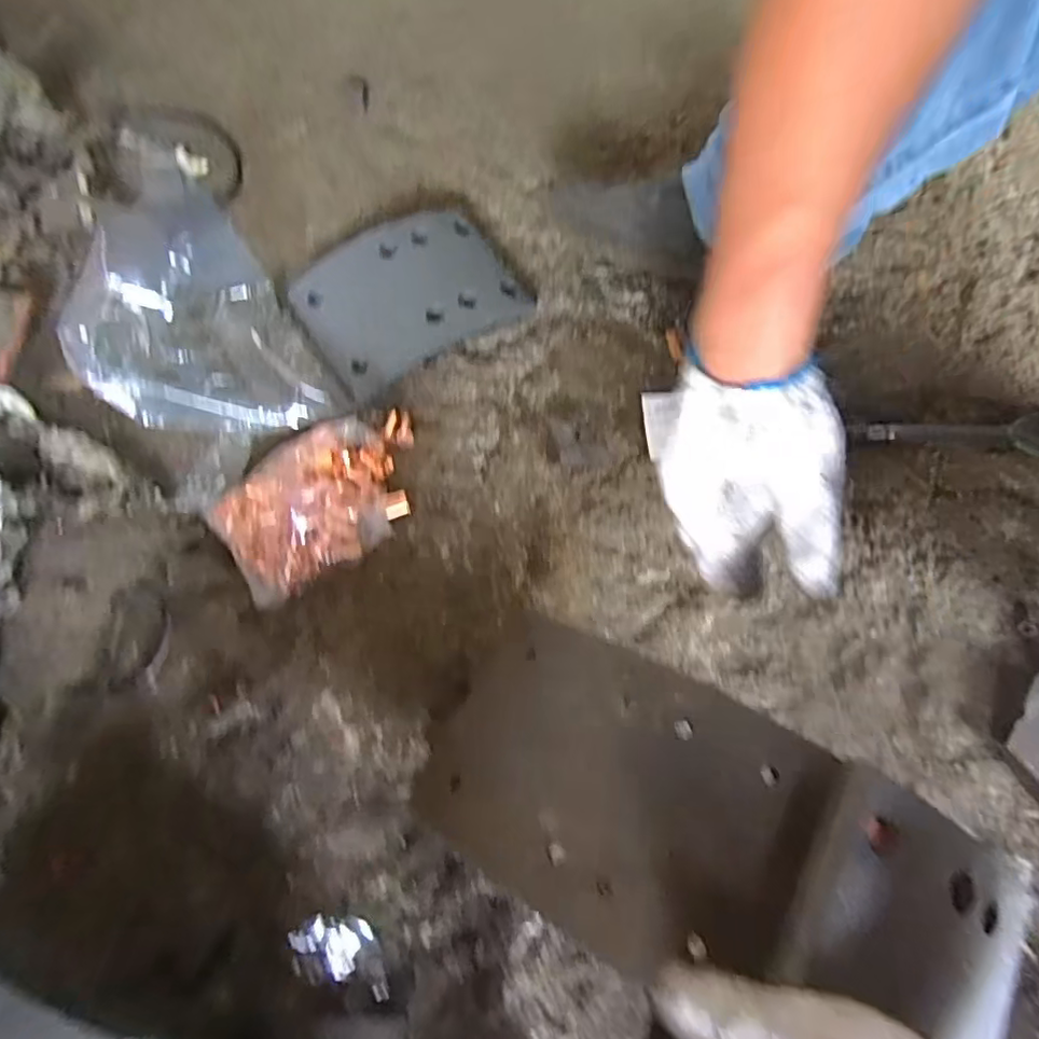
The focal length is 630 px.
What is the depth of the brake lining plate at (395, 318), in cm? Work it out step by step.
Edges: (311, 341), (496, 245)
True span ~ 18.3 cm
Span in pixels = sqrt((496 - 311)**2 + (341 - 245)**2) = 208 px
Distance = focal length * true span / span in pixels = 630 * 18.3 / 208 = 55.4 cm
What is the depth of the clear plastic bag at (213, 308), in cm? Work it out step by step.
Edges: (68, 367), (324, 367)
True span ~ 20.9 cm
Span in pixels = 324 - 68 = 256 px
Distance = focal length * true span / span in pixels = 630 * 20.9 / 256 = 51.4 cm
